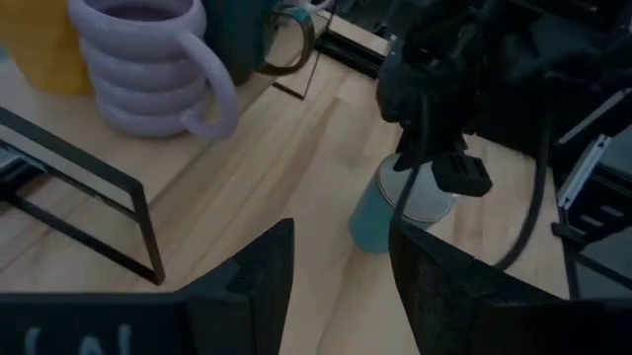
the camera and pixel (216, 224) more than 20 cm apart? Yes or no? yes
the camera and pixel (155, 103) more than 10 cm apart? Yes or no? yes
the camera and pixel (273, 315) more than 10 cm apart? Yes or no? no
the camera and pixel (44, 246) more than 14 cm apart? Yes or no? yes
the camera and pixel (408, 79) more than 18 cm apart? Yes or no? yes
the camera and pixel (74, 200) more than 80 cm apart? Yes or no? no
